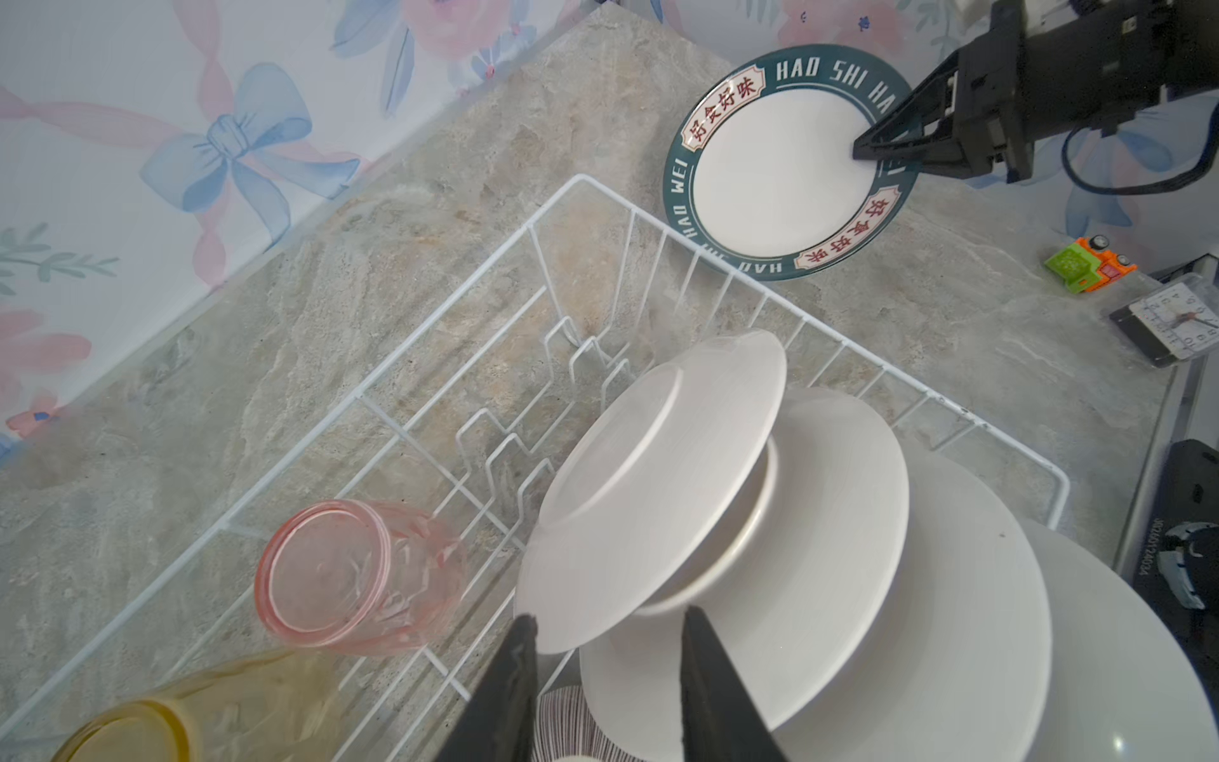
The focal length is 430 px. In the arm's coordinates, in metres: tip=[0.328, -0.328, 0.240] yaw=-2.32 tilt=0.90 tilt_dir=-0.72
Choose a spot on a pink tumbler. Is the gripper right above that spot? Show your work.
Pink tumbler: pixel (362, 567)
Spot straight below the gripper: (603, 625)
Error right in the picture: about -0.117 m
Error up in the picture: about 0.023 m
Picture right, in the arm's axes = (cos(yaw), sin(yaw)) = (cos(-2.32), sin(-2.32)) = (-0.681, -0.732)
Picture up, in the arm's axes = (-sin(yaw), cos(yaw)) = (0.732, -0.681)
Move = error right * picture right + error up * picture up = -0.117 * (-0.681, -0.732) + 0.023 * (0.732, -0.681) = (0.097, 0.070) m
Goal = tip + move = (0.328, -0.328) + (0.097, 0.070) = (0.425, -0.258) m
Distance to move = sqrt(0.097^2 + 0.070^2) = 0.120 m
Lined up (within 0.02 m)? 0.120 >= 0.02, so no
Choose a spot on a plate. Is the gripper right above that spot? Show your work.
Plate: pixel (772, 197)
Spot straight below the gripper: (603, 625)
Error right in the picture: about 0.152 m
Error up in the picture: about 0.314 m
Picture right, in the arm's axes = (cos(yaw), sin(yaw)) = (cos(-2.32), sin(-2.32)) = (-0.681, -0.732)
Picture up, in the arm's axes = (-sin(yaw), cos(yaw)) = (0.732, -0.681)
Move = error right * picture right + error up * picture up = 0.152 * (-0.681, -0.732) + 0.314 * (0.732, -0.681) = (0.126, -0.325) m
Goal = tip + move = (0.328, -0.328) + (0.126, -0.325) = (0.454, -0.653) m
Distance to move = sqrt(0.126^2 + (-0.325)^2) = 0.349 m
Lined up (within 0.02 m)? 0.349 >= 0.02, so no
